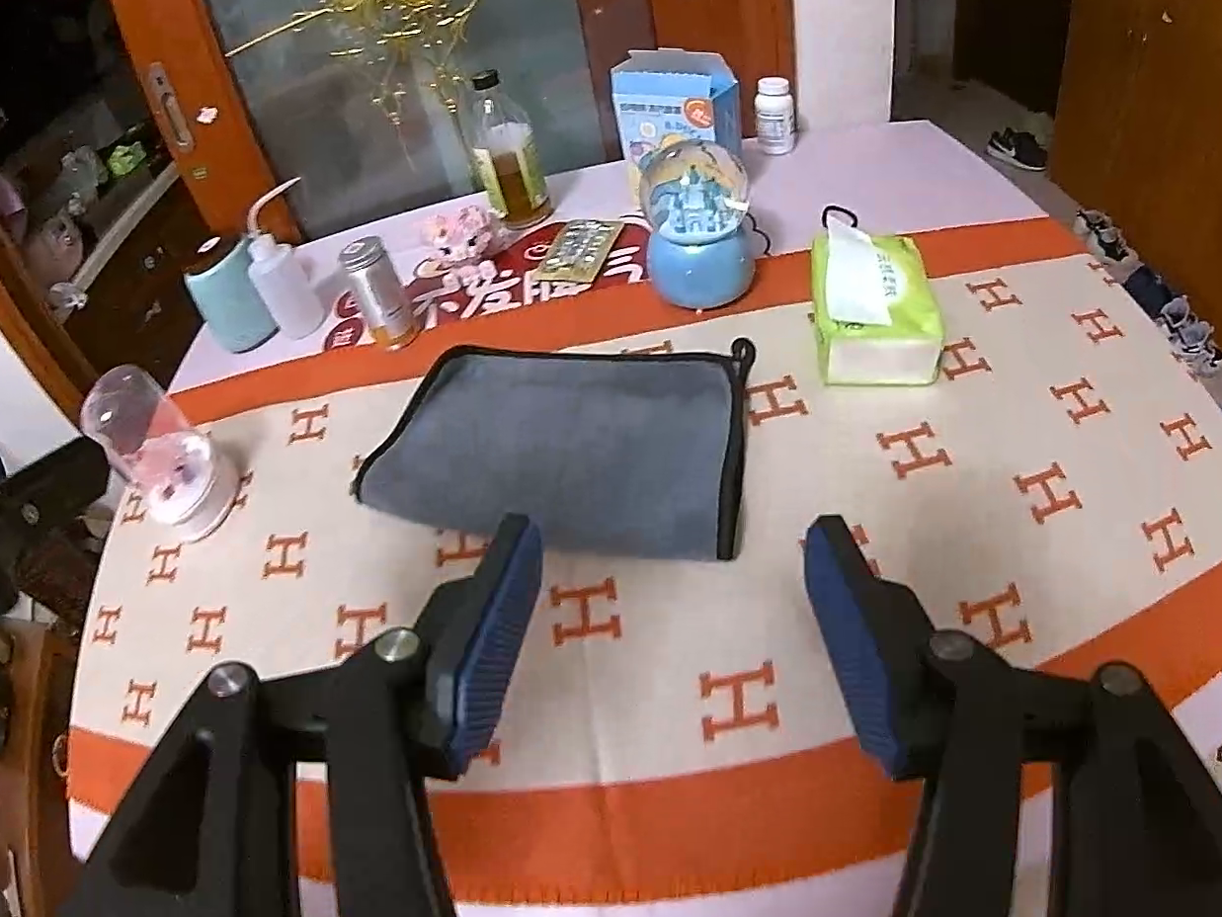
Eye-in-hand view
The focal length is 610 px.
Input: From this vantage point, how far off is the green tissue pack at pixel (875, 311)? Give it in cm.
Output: 45.7 centimetres
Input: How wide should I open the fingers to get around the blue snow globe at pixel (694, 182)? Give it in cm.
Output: 8.8 centimetres
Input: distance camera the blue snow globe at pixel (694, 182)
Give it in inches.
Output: 19.9 inches
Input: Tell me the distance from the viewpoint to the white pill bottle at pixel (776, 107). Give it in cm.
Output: 73.2 centimetres
